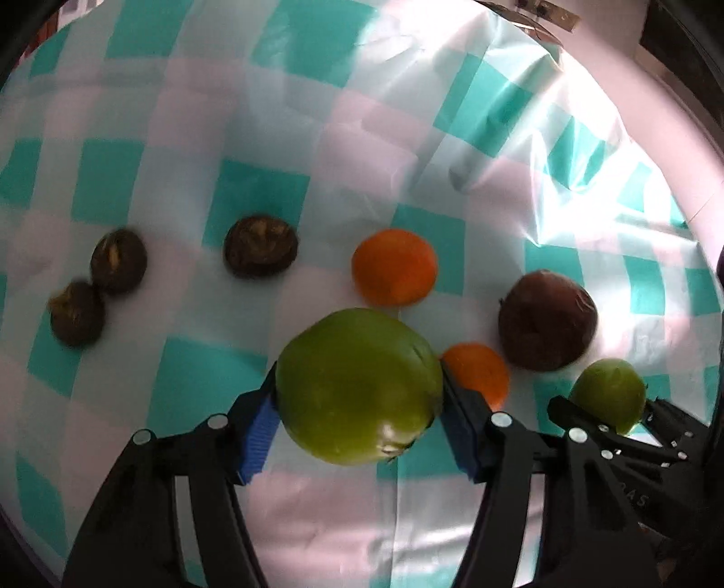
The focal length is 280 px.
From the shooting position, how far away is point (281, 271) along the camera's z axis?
137 mm

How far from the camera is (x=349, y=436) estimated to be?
0.246 feet

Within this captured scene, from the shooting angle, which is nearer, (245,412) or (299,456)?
(245,412)

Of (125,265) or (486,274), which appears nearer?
(125,265)

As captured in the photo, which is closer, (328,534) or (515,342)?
(328,534)

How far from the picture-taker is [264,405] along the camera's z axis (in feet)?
0.274

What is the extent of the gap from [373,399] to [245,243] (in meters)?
0.098

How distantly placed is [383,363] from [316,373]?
2.1 cm

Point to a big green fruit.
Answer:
(357, 385)

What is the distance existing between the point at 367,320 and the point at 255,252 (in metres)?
0.070

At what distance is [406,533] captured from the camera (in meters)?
0.096

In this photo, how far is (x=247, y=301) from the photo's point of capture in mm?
134

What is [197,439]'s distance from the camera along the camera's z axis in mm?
60

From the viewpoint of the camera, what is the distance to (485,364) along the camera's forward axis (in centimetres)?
13.7

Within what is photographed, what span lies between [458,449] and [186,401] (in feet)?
0.373

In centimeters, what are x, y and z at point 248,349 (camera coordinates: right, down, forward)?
(-5.3, 2.4, 12.4)

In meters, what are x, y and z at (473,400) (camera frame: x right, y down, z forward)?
(0.038, 0.034, 0.084)

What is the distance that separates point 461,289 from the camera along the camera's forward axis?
0.163m

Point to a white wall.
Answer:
[655,91]

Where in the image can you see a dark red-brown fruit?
[545, 332]
